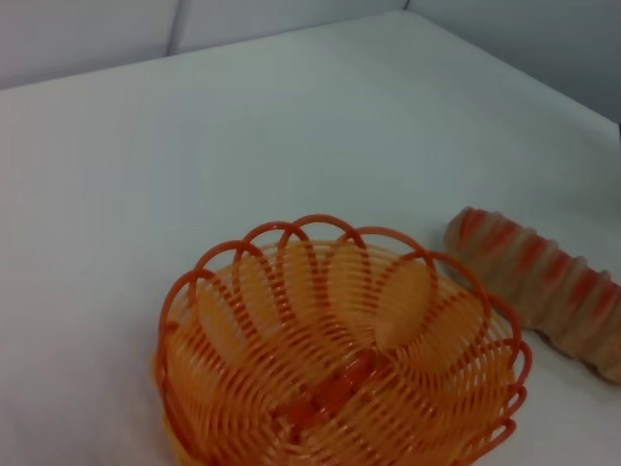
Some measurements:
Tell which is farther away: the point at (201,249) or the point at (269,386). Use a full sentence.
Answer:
Checking the point at (201,249) against the point at (269,386), the farther from the camera turns out to be the point at (201,249).
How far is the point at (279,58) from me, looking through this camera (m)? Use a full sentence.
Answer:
From the look of it, the point at (279,58) is 0.605 m from the camera.
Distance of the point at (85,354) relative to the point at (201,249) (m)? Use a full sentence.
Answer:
A straight line from the point at (201,249) to the point at (85,354) would be 0.094 m long.
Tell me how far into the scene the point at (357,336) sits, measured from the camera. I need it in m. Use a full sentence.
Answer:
In this image, the depth of the point at (357,336) is roughly 0.344 m.
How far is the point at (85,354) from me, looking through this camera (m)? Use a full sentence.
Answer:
From the look of it, the point at (85,354) is 0.291 m from the camera.
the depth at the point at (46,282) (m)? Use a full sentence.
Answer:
The distance from the camera to the point at (46,282) comes out to 0.315 m.
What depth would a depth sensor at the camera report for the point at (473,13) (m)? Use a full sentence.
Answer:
The point at (473,13) is at a depth of 0.801 m.
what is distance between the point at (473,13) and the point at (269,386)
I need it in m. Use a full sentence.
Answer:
Measured in 3D, the distance from the point at (473,13) to the point at (269,386) is 0.612 m.
